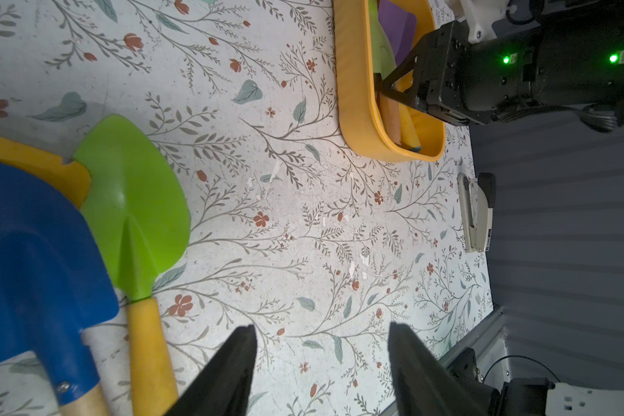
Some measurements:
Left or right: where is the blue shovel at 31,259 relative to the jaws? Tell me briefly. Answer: The blue shovel at 31,259? left.
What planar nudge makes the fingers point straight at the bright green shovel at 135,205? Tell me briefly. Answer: Jog 122mm left and 9mm up.
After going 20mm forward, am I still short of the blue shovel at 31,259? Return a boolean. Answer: True
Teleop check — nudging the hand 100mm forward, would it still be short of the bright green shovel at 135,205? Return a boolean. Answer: False
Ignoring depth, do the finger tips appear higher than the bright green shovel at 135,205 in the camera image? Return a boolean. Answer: False.
